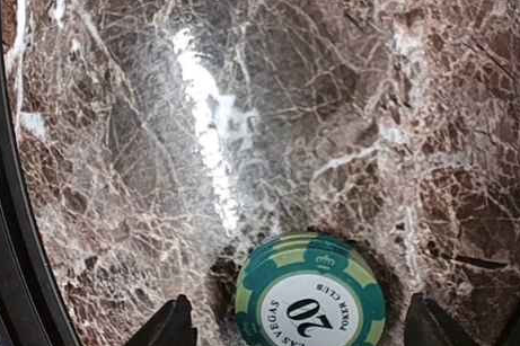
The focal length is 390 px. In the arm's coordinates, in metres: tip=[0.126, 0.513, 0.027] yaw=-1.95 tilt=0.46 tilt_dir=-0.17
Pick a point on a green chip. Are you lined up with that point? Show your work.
Green chip: pixel (310, 299)
Going straight down, the gripper lands at: (300, 320)
Error right in the image ≈ 0.002 m
Error up in the image ≈ 0.007 m
Image right, in the arm's axes = (cos(yaw), sin(yaw)) = (cos(-1.95), sin(-1.95)) = (-0.370, -0.929)
Image up, in the arm's axes = (-sin(yaw), cos(yaw)) = (0.929, -0.370)
Move = error right × image right + error up × image up = 0.002 × (-0.370, -0.929) + 0.007 × (0.929, -0.370) = (0.006, -0.004) m
New position = tip + move = (0.126, 0.513) + (0.006, -0.004) = (0.132, 0.509) m
Distance to move = √(0.006² + (-0.004)²) = 0.007 m
Lined up (within 0.02 m)? 0.007 < 0.02, so yes
